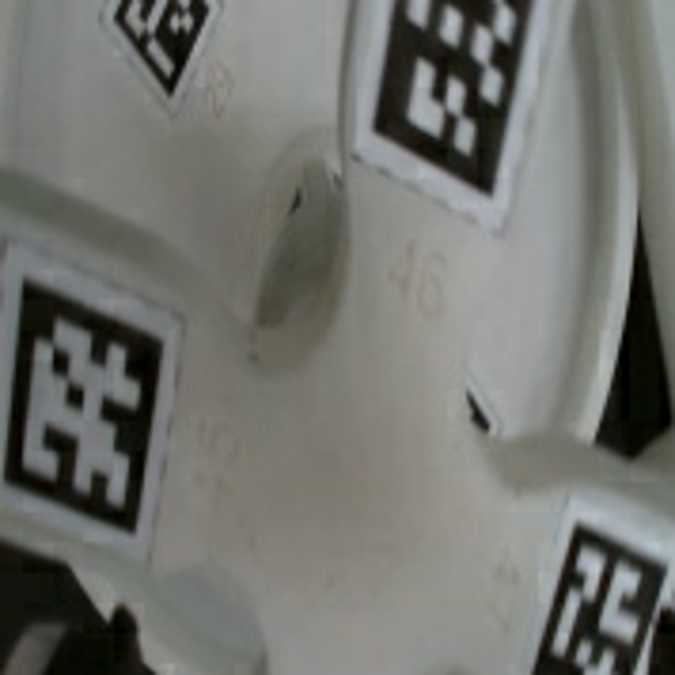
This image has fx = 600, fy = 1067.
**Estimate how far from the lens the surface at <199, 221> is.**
Close to 18.6 cm.

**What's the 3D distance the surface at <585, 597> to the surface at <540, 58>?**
Straight line: 5.4 cm.

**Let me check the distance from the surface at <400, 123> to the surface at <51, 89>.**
About 12.8 cm apart.

